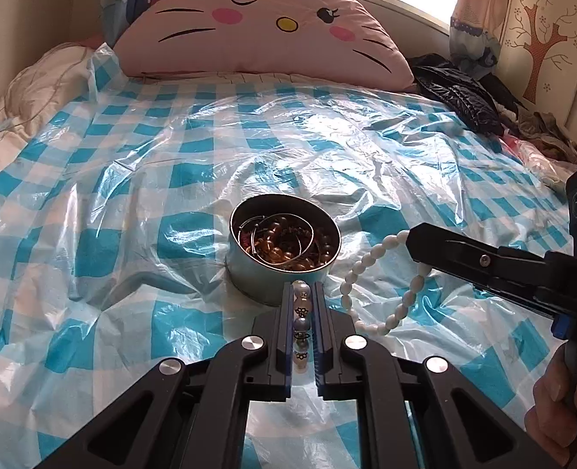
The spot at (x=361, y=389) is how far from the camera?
6.7 centimetres
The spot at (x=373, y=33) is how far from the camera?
74.2 centimetres
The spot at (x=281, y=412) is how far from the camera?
13.9 centimetres
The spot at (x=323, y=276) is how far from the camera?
21.8 centimetres
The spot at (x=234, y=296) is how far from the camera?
21.8 centimetres
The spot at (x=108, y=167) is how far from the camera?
29.7 centimetres
